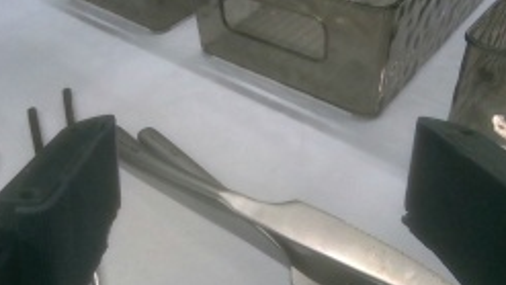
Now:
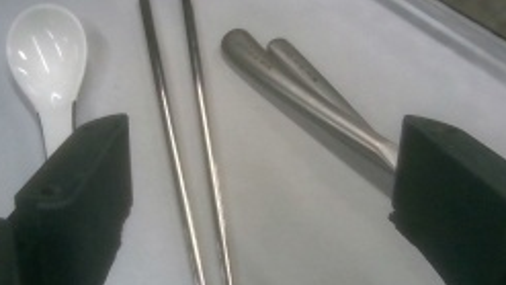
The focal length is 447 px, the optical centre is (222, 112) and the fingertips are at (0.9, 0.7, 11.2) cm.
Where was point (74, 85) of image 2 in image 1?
out of view
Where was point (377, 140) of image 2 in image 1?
[228, 194]
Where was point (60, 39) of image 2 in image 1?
out of view
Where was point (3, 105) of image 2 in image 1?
out of view
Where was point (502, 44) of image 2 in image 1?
[322, 103]
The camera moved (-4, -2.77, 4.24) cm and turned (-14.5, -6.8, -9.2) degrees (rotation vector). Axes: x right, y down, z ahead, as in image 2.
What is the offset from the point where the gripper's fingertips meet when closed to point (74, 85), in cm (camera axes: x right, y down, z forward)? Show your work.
Same point in image 1: out of view, so can't triangulate
Estimated depth ≈ 22.4 cm
Right of the camera = (x - centre x) * depth / focal length = (74 - 222) * 22.4 / 447 = -7.4 cm
Down from the camera = (y - centre y) * depth / focal length = (85 - 112) * 22.4 / 447 = -1.4 cm
Offset = (right, down, depth) - fingertips = (-7.4, -1.4, 22.4) - (0.9, 0.7, 11.2) = (-8.3, -2.1, 11.2) cm
Is that point where the fingertips would close? no
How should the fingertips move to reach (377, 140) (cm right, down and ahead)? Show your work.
Same point in image 1: (228, 194)
Lens distortion: small
With the camera's turn undone = (228, 194) rotated by (14.5, 6.8, 9.2) degrees = (277, 85)
Parallax in x = 277 - 377 = -100 px
Pixels from centre = 277 - 222 = 55 px
Depth = (focal length * move right - pixels from centre * move ahead) / parallax = (447 * (-4) - 55 * 4.24) / (-100) = (-1788 - 233.2) / (-100) = -2021.2 / (-100) = 20.2 cm
Right of the camera = (x - centre x) * depth / focal length = (377 - 222) * 20.2 / 447 = 7.0 cm
Down from the camera = (y - centre y) * depth / focal length = (140 - 112) * 20.2 / 447 = 1.3 cm
Offset = (right, down, depth) - fingertips = (7.0, 1.3, 20.2) - (0.9, 0.7, 11.2) = (6.1, 0.6, 9.0) cm
Is that point where the fingertips would close? no
